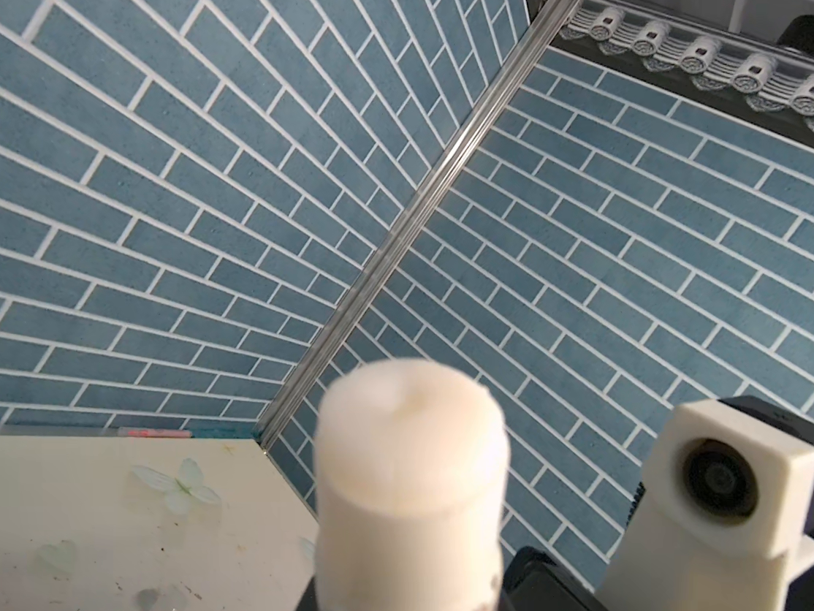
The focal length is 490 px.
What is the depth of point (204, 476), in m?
0.68
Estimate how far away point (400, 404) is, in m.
0.06
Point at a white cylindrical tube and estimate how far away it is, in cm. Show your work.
Position in the image: (410, 435)
Opposite edges: (318, 532), (497, 532)
Apparent size = 497 - 318 = 179 px
True size ≈ 2.1 cm
Distance = focal length × true size / apparent size = 490 × 2.1 / 179 = 5.7 cm
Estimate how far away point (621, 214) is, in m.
0.74
